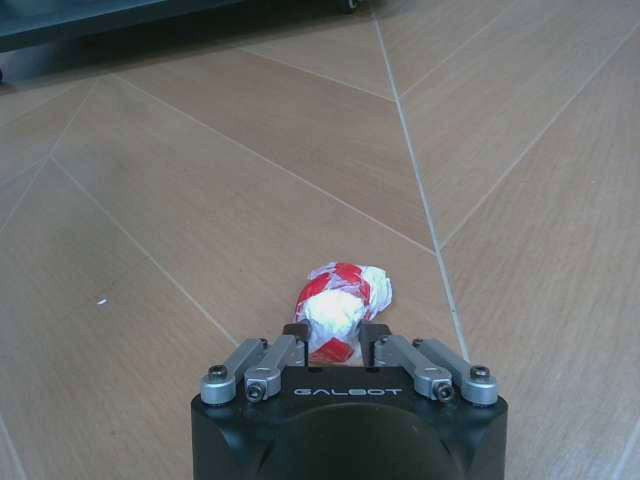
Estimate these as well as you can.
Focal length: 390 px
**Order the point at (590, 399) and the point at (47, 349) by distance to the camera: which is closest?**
point at (590, 399)

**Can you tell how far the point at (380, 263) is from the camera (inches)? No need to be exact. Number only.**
11

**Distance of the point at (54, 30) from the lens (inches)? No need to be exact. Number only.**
20

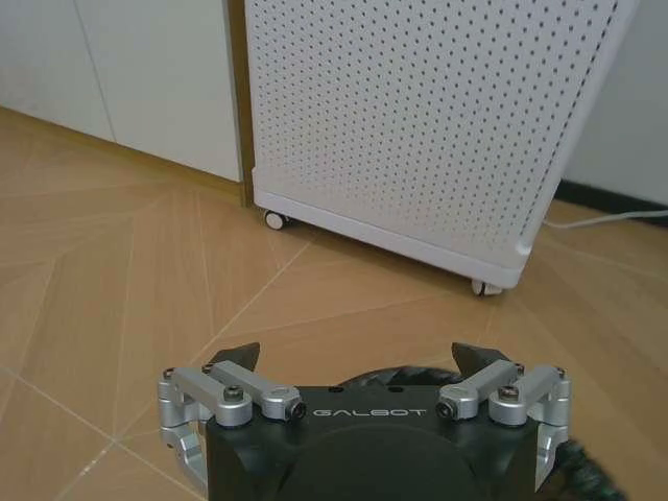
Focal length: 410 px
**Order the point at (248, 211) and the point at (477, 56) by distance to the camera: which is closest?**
point at (477, 56)

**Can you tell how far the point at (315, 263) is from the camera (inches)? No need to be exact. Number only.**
33

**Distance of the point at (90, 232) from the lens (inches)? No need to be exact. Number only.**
34

